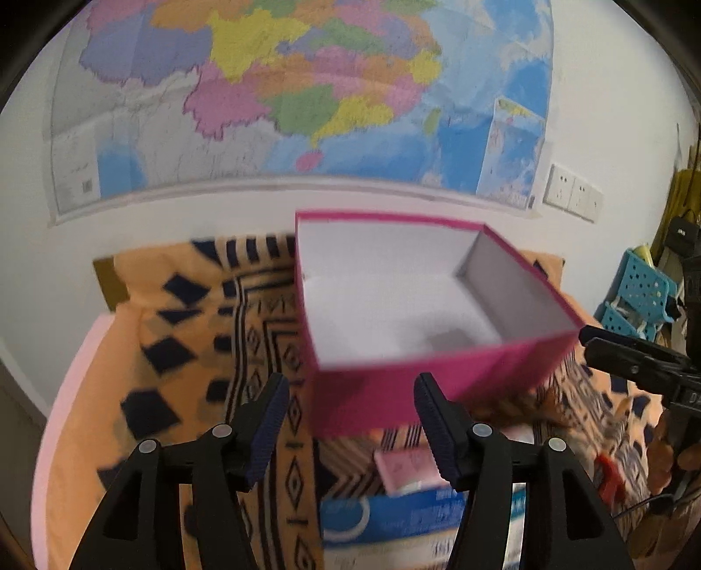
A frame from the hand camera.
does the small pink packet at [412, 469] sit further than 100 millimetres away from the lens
Yes.

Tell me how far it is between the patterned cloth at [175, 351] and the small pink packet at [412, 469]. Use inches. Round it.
11 inches.

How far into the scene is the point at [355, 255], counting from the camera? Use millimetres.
375 millimetres.

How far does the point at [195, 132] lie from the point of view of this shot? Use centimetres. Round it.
26 centimetres.

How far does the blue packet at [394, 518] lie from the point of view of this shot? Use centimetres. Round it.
14 centimetres.

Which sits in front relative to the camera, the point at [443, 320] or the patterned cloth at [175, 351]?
The patterned cloth at [175, 351].

